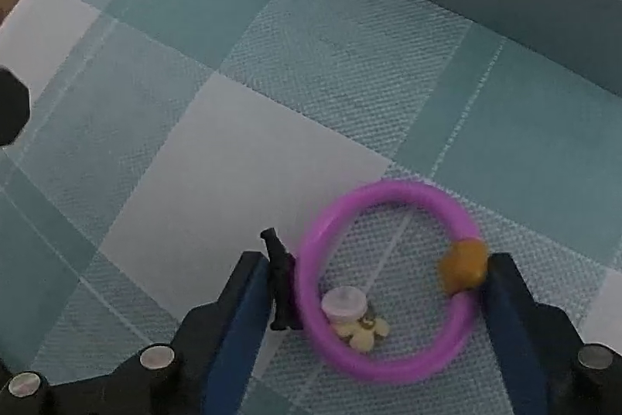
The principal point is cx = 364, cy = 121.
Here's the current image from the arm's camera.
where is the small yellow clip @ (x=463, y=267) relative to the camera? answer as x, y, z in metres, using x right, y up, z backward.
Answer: (0.020, -0.031, -0.111)
